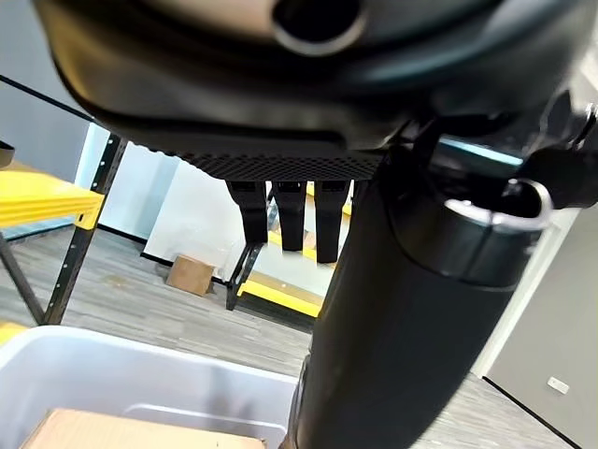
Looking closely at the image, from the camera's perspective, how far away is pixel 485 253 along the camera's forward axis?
0.186ft

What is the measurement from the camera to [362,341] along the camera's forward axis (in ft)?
0.25

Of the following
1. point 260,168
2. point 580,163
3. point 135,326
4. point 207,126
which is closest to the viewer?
point 207,126

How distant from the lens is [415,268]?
0.203 ft

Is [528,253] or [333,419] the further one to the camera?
[333,419]

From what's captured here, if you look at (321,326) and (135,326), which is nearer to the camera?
(321,326)

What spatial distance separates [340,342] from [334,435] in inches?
1.23

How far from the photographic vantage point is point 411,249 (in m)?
0.06

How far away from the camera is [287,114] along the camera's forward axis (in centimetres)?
5.5

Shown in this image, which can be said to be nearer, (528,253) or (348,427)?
(528,253)

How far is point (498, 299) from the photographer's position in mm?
63

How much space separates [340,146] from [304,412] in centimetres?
8.8

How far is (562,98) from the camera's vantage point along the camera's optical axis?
8.8cm

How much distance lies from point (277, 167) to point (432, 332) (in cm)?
6.0

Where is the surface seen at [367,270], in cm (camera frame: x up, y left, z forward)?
(-0.8, -1.4, 7.2)

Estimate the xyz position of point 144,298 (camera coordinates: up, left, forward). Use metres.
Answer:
(-0.307, 0.841, 1.448)

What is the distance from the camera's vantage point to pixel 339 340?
82 mm

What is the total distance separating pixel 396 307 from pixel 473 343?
0.072ft

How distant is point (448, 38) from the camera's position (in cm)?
4.1

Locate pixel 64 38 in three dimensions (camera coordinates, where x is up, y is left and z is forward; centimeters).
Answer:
(3.1, 3.8, 4.3)

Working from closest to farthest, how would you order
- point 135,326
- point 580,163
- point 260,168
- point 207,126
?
1. point 207,126
2. point 260,168
3. point 580,163
4. point 135,326

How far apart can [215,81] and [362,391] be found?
0.272 feet

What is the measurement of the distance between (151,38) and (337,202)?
3.79 inches
